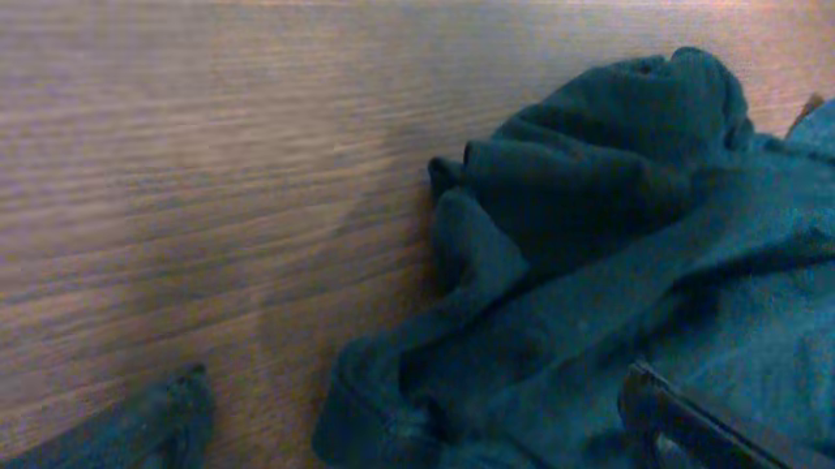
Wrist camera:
* **the cloth near [633, 227] height off gripper centerline, wrist view:** Up 1.0 centimetres.
* **forward distance from the jaw tips along the tool axis to the cloth near [633, 227]:** 6.4 centimetres.
* **left or right from the gripper to the cloth near [633, 227]:** Right.
